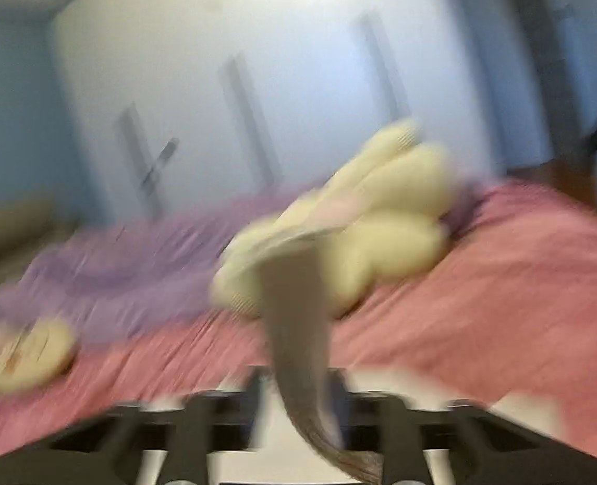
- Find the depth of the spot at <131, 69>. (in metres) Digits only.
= 2.15
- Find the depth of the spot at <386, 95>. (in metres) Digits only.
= 1.95
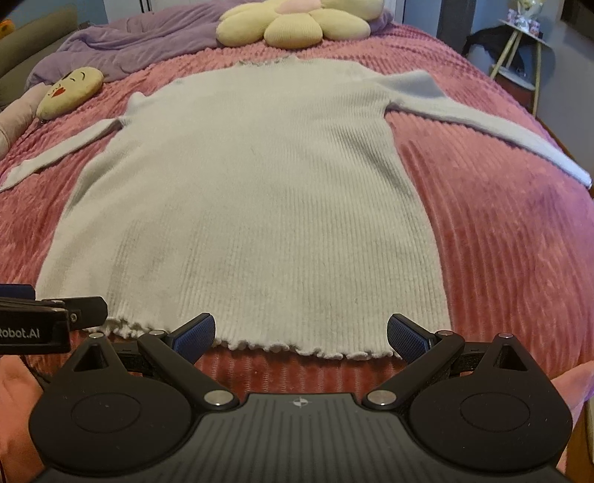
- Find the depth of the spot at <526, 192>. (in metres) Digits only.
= 0.23
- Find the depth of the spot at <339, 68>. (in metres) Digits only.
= 0.42
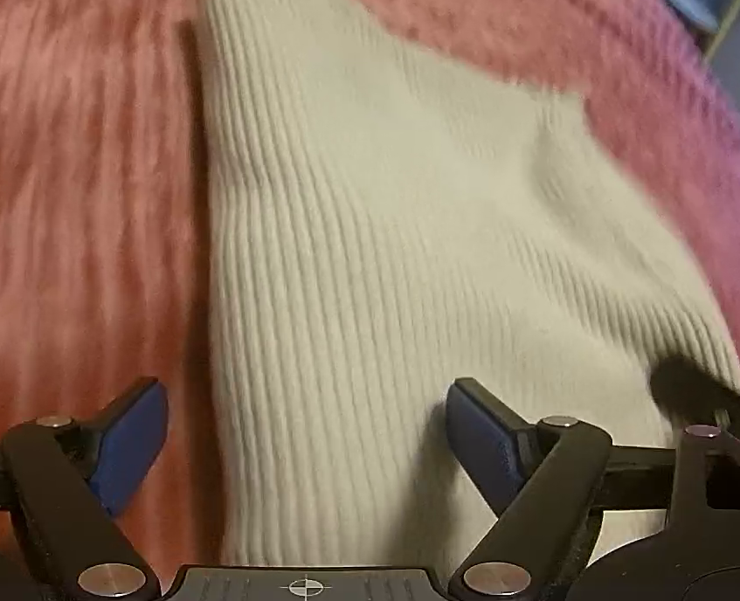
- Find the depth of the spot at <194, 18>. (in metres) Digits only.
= 0.26
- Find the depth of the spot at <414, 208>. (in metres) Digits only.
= 0.20
